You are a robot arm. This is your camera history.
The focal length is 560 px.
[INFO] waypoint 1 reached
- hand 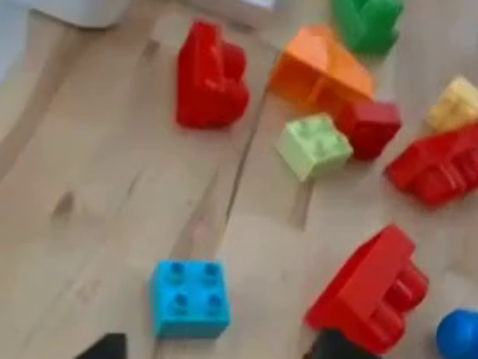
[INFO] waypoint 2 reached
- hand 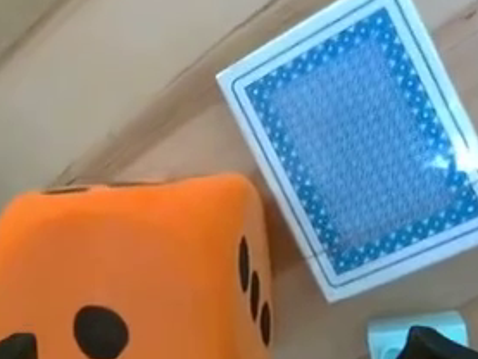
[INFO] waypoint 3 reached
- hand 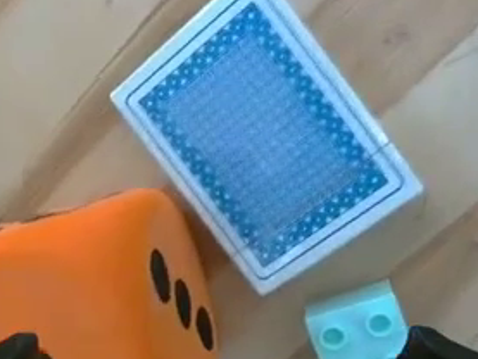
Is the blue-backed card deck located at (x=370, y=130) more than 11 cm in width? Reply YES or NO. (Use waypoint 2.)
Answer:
NO
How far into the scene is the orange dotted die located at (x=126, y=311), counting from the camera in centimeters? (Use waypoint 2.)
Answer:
15.8 cm or so.
